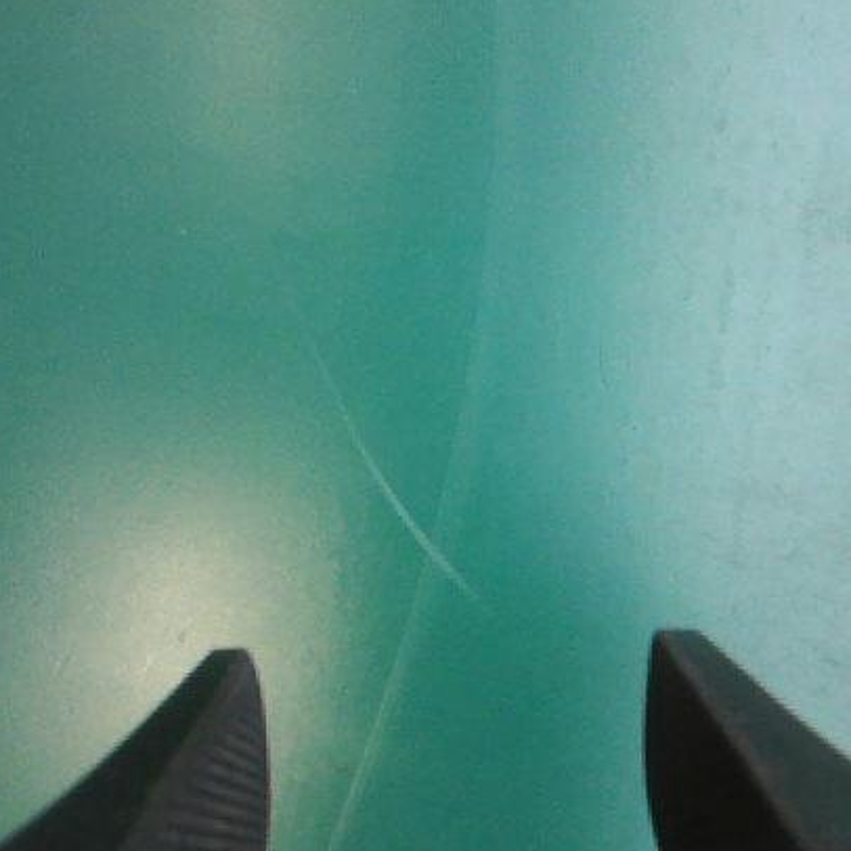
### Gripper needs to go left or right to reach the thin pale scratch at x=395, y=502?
left

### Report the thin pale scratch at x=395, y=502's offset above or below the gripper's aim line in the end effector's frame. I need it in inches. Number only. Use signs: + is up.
-2.0

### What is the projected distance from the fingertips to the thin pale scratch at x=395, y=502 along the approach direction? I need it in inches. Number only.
6.9

